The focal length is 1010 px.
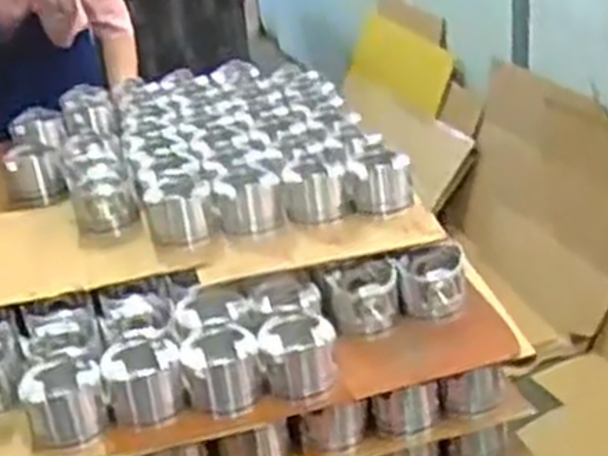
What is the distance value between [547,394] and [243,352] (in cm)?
105.7

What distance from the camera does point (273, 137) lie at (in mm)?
1917

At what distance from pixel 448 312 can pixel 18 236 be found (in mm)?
782

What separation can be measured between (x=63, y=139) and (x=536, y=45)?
1.29m

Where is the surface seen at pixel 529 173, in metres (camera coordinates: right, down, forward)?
(0.586, -0.140, 2.612)

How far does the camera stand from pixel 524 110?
2646 mm

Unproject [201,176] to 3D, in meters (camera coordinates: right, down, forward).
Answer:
(-0.177, -0.089, 1.765)

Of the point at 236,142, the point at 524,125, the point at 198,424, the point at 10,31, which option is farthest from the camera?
the point at 524,125

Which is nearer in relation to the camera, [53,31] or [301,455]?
[301,455]

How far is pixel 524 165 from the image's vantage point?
2.64 metres

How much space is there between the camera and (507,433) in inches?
63.98

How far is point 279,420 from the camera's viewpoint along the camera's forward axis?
1.49 metres

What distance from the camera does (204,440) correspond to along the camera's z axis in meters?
1.47

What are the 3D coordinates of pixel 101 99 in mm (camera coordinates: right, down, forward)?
(-443, -283, 2245)

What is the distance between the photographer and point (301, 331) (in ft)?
4.84

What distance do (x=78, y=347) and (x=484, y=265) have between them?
151.1 centimetres

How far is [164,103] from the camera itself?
2147 millimetres

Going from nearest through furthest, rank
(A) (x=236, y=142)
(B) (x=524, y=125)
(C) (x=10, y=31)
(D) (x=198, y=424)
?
(D) (x=198, y=424) < (A) (x=236, y=142) < (C) (x=10, y=31) < (B) (x=524, y=125)

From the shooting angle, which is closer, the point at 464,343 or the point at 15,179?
the point at 464,343

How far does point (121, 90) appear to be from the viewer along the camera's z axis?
2.27 metres

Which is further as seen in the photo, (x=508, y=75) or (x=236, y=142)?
(x=508, y=75)

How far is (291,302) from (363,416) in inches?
7.99

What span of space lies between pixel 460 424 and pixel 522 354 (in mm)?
159
